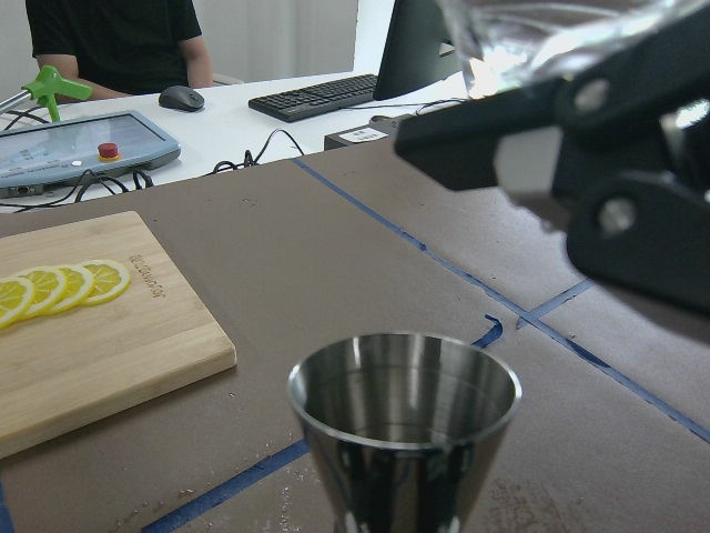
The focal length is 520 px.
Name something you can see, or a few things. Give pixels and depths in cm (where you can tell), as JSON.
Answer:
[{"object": "jigger", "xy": [405, 429], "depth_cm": 14.4}, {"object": "glass cup", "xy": [556, 40]}]

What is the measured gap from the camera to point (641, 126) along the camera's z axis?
7.6cm

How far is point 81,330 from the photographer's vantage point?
372 millimetres

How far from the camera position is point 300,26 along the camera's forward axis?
238.2 cm

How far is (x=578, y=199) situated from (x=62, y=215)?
0.557m

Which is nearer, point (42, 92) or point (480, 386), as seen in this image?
point (480, 386)

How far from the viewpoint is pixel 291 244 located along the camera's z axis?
52.4cm

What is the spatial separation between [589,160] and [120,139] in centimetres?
96.0

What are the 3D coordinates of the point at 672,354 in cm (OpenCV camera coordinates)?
(26.3, 7.1, 42.7)

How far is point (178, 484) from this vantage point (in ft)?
0.976

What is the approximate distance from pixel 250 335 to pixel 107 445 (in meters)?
0.127

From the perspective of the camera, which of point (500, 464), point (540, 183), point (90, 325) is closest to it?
point (540, 183)

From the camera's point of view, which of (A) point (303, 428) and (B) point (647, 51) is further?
(A) point (303, 428)

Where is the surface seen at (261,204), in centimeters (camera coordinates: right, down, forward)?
(-10.8, -7.4, 58.9)

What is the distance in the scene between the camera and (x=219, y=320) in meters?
0.420

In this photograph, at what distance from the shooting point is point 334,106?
1.217 metres

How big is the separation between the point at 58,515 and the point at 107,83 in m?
1.496

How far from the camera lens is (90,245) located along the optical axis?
0.463 m
